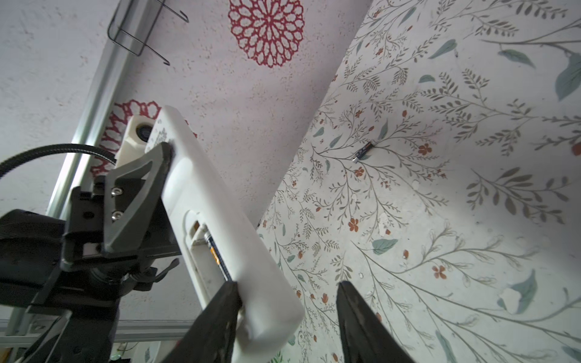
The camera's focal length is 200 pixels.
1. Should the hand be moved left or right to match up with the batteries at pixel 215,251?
Left.
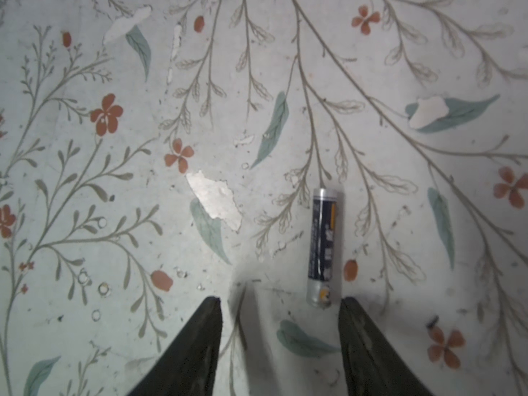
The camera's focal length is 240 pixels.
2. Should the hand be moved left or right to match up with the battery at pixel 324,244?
Right.
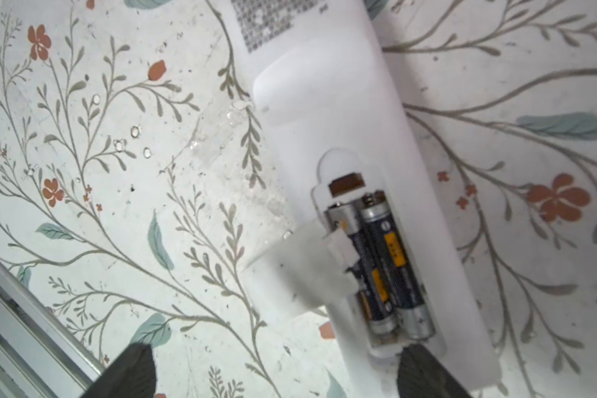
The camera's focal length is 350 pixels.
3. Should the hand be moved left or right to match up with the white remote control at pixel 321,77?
Right.
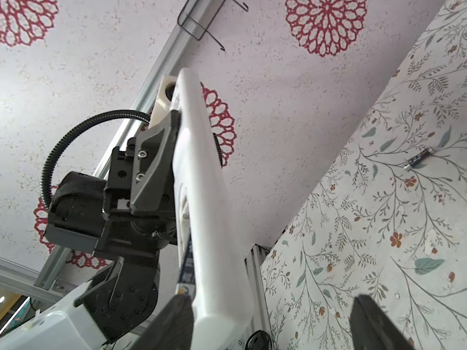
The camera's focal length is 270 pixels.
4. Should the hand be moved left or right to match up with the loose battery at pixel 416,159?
Right.
